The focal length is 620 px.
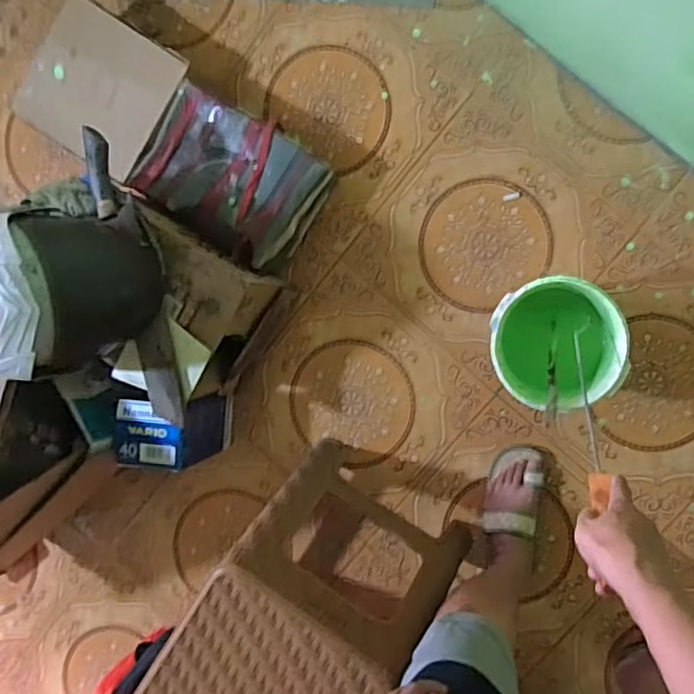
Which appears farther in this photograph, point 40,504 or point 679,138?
point 40,504

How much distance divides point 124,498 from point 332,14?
3.445 ft

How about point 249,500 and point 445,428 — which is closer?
point 445,428

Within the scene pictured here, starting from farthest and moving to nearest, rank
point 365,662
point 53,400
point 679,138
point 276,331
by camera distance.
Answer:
point 276,331, point 53,400, point 679,138, point 365,662

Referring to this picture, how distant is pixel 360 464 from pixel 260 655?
461 millimetres

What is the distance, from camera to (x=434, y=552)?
105.1cm

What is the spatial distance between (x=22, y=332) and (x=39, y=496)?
0.370 meters

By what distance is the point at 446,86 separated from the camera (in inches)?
44.42

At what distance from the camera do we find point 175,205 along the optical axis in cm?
118.4

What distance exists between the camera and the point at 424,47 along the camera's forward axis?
1129mm

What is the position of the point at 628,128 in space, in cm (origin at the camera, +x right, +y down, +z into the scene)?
(51.1, -39.7, 104.1)

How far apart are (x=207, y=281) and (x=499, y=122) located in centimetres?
59.7

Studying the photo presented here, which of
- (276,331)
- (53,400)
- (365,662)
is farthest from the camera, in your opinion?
(276,331)

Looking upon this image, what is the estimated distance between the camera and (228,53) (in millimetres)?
1220

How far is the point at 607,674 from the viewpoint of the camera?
1.106 meters

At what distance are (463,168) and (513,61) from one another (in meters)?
0.214

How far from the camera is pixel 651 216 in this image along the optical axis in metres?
1.041

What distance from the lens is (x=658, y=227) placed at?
1.039m

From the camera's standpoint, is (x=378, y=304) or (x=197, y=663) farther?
(x=378, y=304)

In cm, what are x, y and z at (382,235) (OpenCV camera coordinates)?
(7.6, -21.6, 118.6)

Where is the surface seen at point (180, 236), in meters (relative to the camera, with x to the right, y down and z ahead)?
(-0.267, -0.186, 1.078)

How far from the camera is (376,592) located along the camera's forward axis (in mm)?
1241

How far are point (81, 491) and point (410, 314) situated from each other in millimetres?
673
